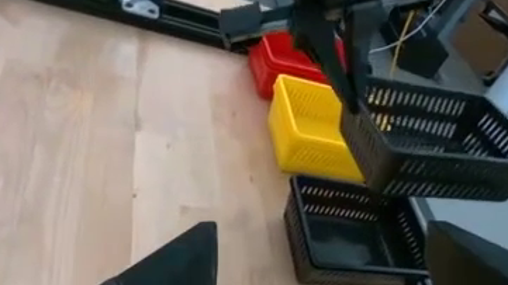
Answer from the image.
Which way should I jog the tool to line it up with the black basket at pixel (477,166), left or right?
Right.
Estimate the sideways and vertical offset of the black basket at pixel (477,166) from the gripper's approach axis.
Right: 0.14 m, down: 0.07 m.
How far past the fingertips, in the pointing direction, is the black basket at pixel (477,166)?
0.23 m.
